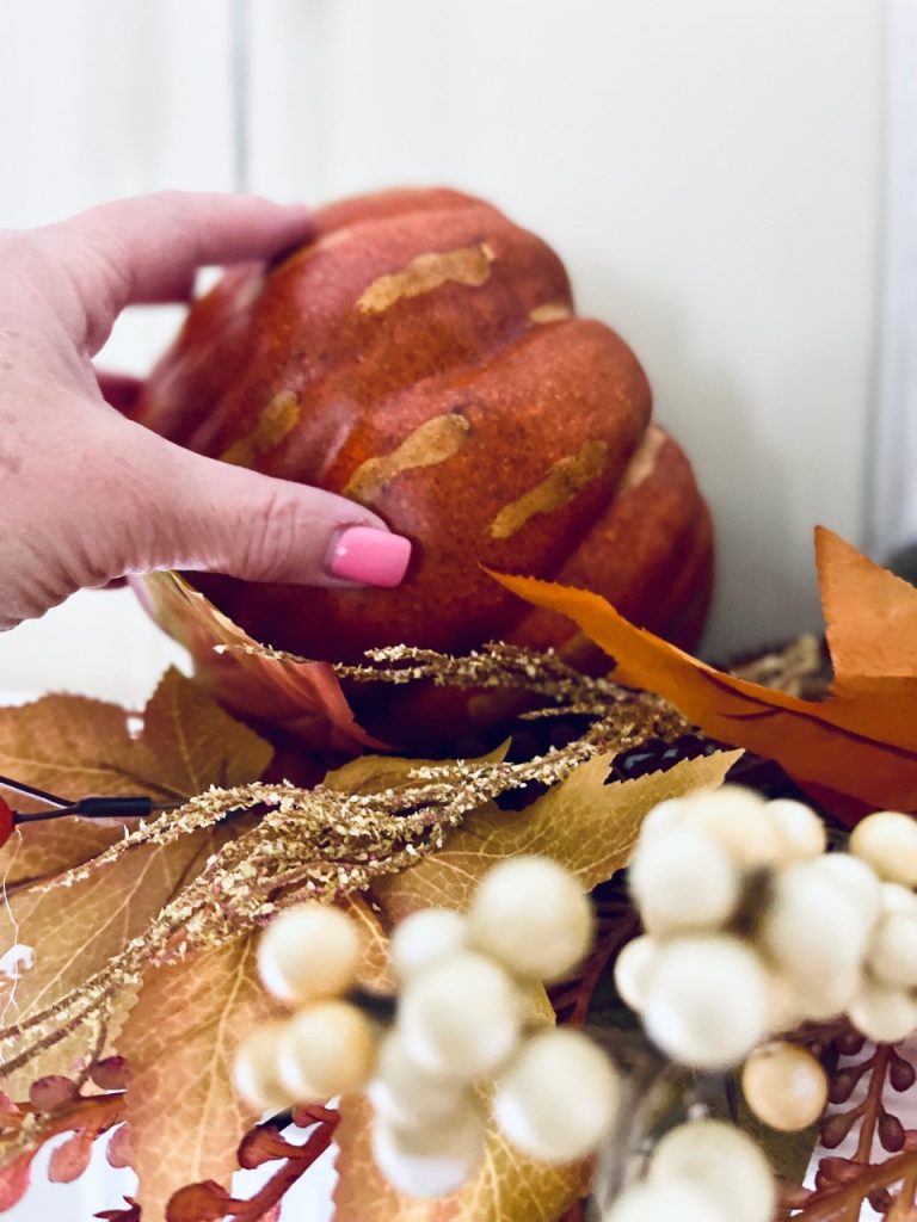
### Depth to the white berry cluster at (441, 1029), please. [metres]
around 0.205 meters

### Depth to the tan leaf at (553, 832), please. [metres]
around 0.311 meters

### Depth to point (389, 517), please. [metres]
around 0.391 meters

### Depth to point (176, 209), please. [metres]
around 0.442 meters

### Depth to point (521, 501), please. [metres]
around 0.396 meters

